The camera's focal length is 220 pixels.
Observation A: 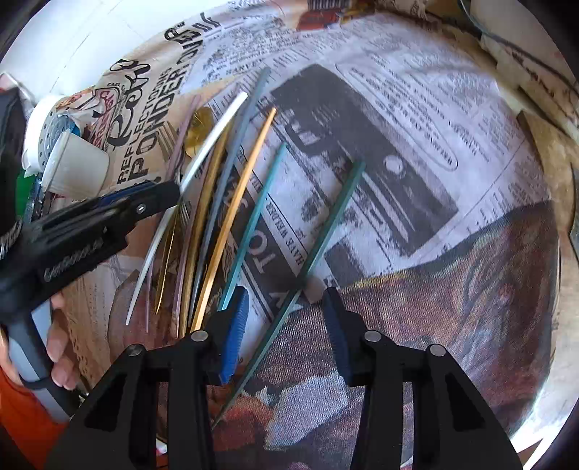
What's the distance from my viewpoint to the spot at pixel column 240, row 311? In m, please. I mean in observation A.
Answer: Estimated at 0.102 m.
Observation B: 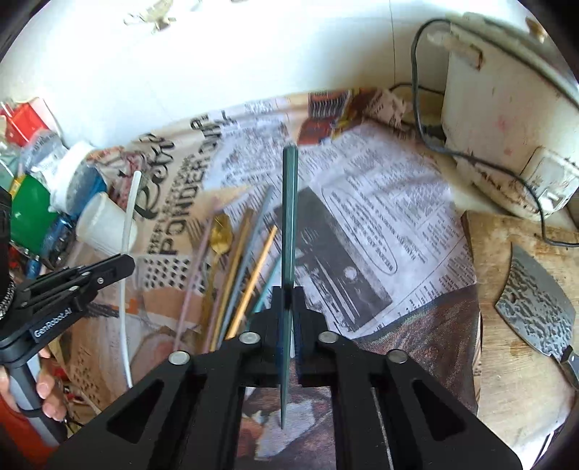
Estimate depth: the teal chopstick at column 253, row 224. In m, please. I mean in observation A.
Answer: Looks like 0.145 m.
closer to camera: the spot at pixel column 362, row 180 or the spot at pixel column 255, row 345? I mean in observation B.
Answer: Should be the spot at pixel column 255, row 345.
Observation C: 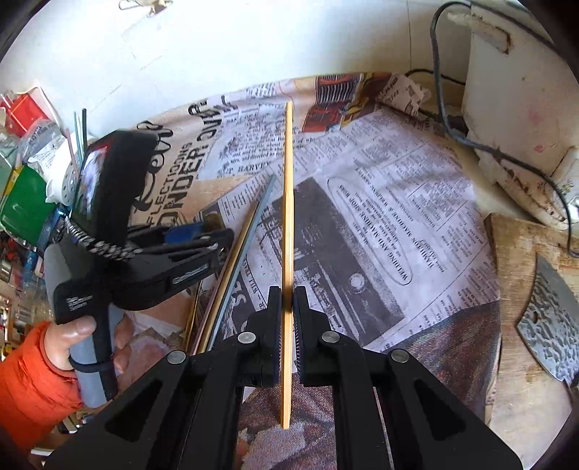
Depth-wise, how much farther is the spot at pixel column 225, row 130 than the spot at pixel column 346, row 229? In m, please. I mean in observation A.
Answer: Depth difference is 0.037 m.
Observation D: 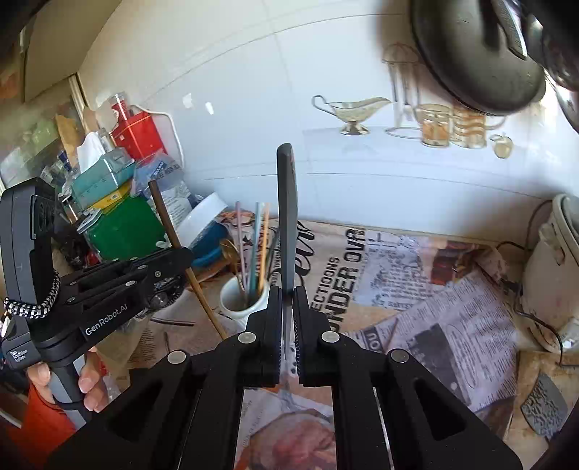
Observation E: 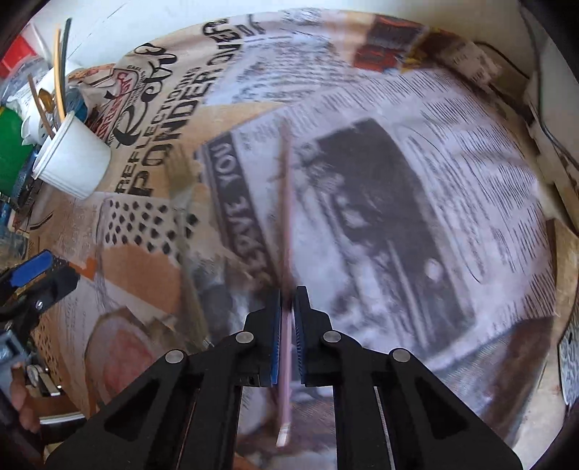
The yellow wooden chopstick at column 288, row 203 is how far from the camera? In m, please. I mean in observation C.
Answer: 0.142 m from the camera.
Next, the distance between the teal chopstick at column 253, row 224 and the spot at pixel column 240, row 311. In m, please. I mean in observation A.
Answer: Estimated: 0.062 m.
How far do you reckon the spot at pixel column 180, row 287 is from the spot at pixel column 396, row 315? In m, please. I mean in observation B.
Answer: About 0.252 m.
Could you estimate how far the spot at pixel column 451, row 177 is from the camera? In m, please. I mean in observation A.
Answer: It's about 0.112 m away.
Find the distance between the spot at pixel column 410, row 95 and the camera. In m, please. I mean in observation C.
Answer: 0.209 m, roughly.
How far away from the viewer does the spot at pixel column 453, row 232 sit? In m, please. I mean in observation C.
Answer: Approximately 0.169 m.
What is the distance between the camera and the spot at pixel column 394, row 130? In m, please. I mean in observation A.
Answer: It's 0.128 m away.
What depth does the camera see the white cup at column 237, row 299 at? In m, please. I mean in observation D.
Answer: That's 0.394 m.
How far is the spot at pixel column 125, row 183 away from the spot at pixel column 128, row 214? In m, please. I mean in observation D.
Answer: Roughly 0.111 m in a straight line.
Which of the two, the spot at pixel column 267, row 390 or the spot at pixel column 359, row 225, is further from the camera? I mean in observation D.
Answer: The more distant is the spot at pixel column 359, row 225.
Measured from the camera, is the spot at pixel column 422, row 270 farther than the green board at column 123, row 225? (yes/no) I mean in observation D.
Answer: No.
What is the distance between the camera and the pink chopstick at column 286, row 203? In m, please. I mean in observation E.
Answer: It's roughly 0.144 m from the lens.
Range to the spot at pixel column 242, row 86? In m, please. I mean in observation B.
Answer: It's 0.321 m away.
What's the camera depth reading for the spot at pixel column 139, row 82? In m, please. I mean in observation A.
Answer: 0.279 m from the camera.
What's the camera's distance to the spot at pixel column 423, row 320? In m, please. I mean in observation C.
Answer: About 0.149 m from the camera.
